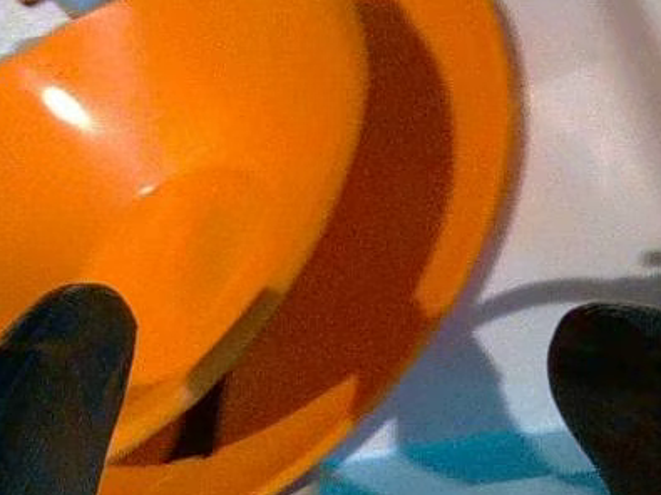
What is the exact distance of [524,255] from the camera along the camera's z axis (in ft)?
0.577

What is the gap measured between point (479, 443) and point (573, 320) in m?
0.070

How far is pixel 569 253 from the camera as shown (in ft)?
0.560

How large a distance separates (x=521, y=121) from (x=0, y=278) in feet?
0.608

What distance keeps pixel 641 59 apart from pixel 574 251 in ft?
0.195

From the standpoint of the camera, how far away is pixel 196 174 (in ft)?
0.813

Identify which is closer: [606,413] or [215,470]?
[606,413]

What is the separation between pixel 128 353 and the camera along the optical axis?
0.098 m

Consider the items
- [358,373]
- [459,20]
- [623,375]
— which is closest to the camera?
[623,375]

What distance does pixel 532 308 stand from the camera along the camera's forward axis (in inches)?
6.59

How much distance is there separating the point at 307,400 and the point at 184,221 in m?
0.097

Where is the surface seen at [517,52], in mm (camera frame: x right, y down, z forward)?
(58, -60, 216)

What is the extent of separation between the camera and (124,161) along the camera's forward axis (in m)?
0.255

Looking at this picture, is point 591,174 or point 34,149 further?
point 34,149

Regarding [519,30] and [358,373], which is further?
[519,30]

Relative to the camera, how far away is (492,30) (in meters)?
0.207

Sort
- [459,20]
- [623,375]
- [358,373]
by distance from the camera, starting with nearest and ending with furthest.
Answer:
1. [623,375]
2. [358,373]
3. [459,20]

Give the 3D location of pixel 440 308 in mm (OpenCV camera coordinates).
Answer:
(27, 15, 168)

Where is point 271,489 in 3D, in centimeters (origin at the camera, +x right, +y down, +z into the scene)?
(-1.4, 5.7, 15.6)

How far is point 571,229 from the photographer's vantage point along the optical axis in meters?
0.173

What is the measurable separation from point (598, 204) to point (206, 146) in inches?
5.36

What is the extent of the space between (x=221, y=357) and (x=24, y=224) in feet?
0.467

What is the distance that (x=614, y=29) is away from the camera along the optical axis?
0.198m
